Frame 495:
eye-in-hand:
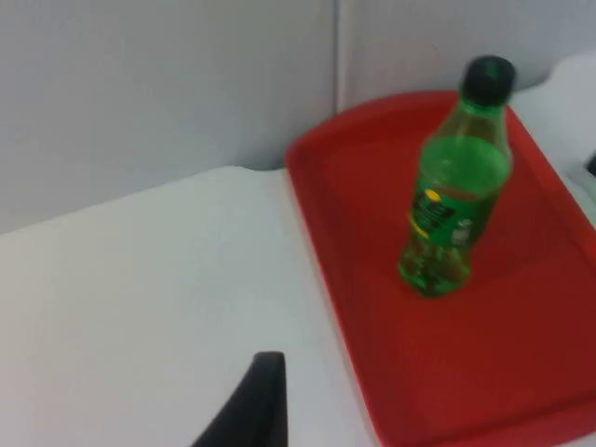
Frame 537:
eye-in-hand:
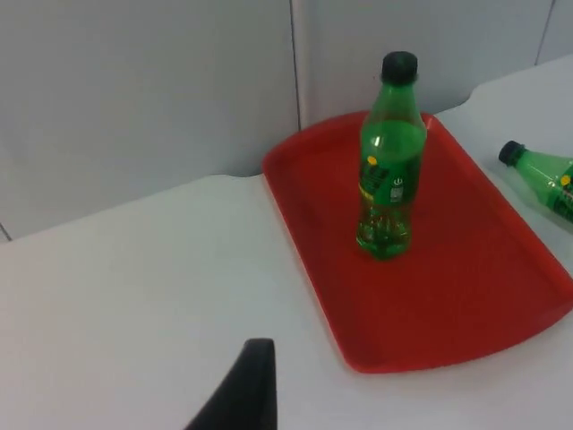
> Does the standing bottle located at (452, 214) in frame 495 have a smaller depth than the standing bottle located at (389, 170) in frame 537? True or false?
true
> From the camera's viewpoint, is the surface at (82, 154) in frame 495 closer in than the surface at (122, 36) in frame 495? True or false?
false
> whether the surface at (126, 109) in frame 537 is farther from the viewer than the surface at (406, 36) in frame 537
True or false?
false
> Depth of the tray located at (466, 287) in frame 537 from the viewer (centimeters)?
59.0 centimeters
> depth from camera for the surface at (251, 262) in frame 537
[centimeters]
63.2 centimeters
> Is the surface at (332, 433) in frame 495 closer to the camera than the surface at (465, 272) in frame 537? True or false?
true
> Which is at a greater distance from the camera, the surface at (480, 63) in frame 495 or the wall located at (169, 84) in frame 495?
the wall located at (169, 84) in frame 495
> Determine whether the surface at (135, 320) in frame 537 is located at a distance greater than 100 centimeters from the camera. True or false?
false
